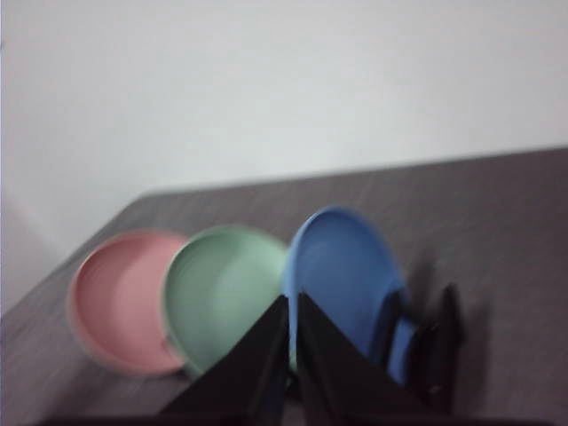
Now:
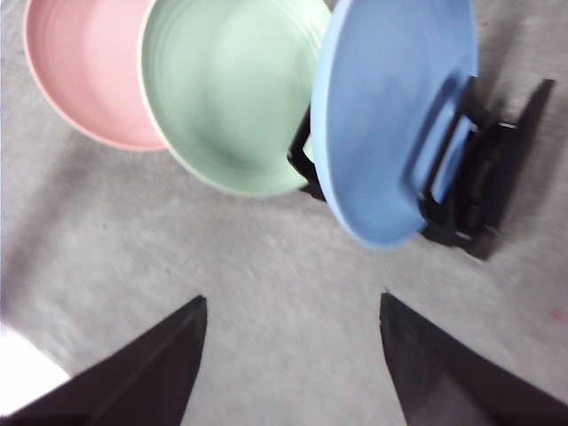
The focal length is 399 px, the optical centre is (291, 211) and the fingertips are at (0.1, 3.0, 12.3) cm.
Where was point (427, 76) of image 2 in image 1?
[368, 298]
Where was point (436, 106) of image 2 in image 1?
[381, 319]
